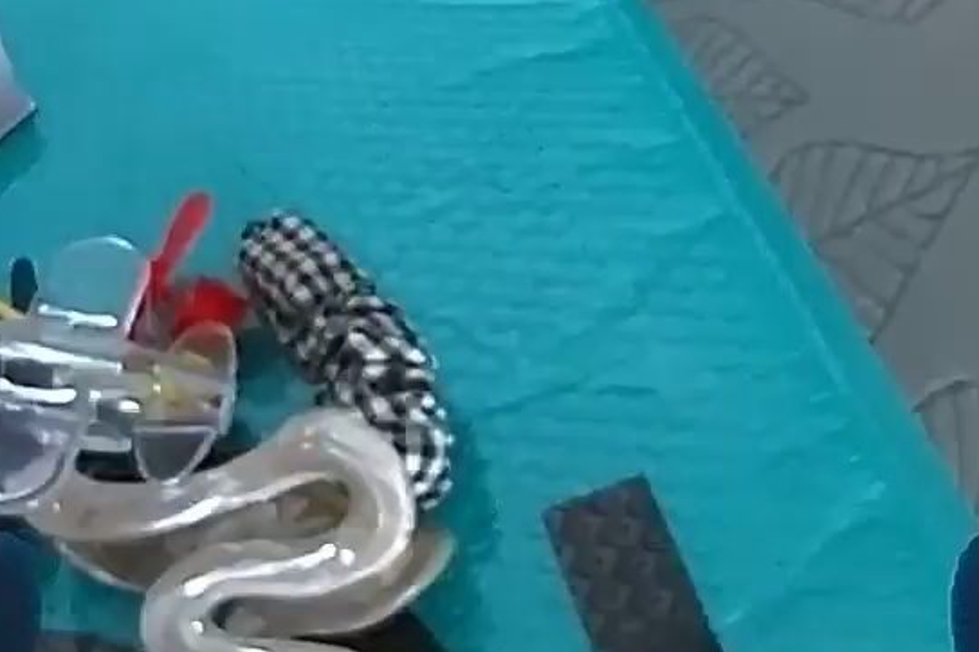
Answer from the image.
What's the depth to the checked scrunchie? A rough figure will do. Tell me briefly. The checked scrunchie has a depth from the camera of 24 cm.
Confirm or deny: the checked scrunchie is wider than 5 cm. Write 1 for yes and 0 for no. 0
